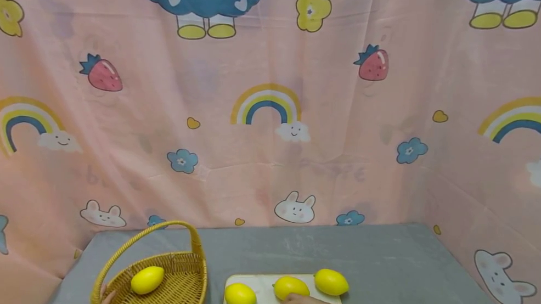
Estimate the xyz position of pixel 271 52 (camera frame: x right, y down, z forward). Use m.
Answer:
(0.002, -0.249, 0.621)

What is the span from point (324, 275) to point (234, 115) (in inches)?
18.50

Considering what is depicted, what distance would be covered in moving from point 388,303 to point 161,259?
530mm

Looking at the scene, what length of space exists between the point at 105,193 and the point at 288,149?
0.52 m

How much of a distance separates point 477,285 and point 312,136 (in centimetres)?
53.9

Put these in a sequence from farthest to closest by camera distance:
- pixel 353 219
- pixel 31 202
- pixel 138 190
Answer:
pixel 353 219 → pixel 138 190 → pixel 31 202

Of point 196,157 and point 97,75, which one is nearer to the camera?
point 97,75

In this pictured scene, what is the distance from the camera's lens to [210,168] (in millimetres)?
709

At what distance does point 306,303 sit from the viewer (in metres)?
0.46

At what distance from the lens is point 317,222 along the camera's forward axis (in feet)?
2.66

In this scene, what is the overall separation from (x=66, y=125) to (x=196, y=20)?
0.40 metres

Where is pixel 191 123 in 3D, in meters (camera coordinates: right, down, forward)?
(-0.196, -0.079, 0.648)

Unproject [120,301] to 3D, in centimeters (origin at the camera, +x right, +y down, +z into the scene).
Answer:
(-33.6, 37.2, 54.7)

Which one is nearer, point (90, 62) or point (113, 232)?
point (90, 62)

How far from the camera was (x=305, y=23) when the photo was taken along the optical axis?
59.2 cm

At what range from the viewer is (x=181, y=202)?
0.74m

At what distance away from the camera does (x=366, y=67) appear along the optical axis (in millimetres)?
647

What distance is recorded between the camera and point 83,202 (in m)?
0.70

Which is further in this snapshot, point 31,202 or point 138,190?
point 138,190

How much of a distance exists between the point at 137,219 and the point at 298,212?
0.48 meters

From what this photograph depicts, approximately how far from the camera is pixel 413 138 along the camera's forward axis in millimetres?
725

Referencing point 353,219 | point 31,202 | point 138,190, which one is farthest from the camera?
point 353,219

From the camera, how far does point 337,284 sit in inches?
22.71
